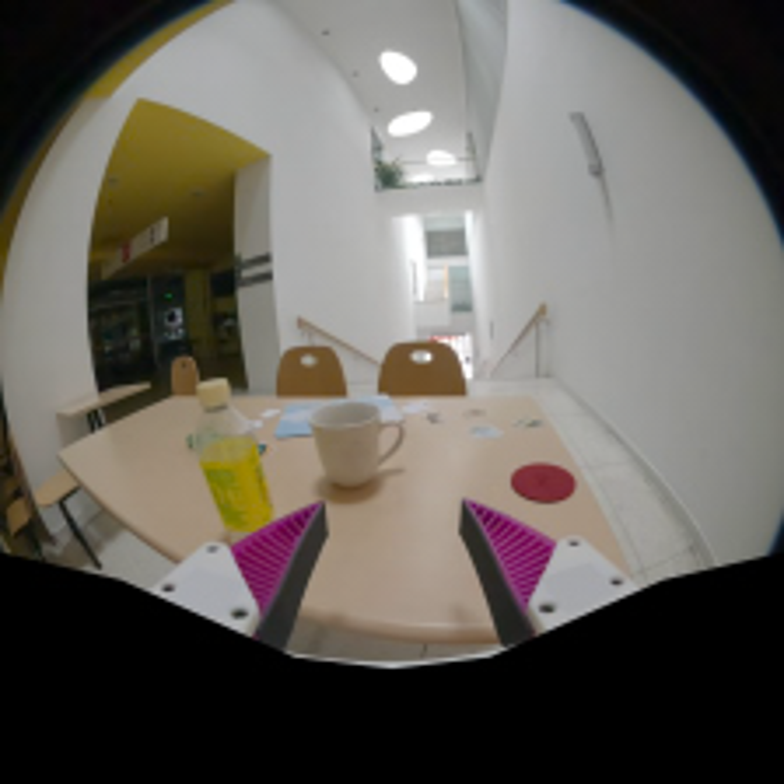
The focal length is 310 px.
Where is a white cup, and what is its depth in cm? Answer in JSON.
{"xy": [348, 435], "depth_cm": 34.4}
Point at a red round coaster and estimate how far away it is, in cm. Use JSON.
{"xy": [544, 484], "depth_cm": 34.0}
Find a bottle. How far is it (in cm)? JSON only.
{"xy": [225, 442], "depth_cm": 24.4}
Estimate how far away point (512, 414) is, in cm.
58.4
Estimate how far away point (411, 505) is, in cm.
33.7
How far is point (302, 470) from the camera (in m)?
0.428
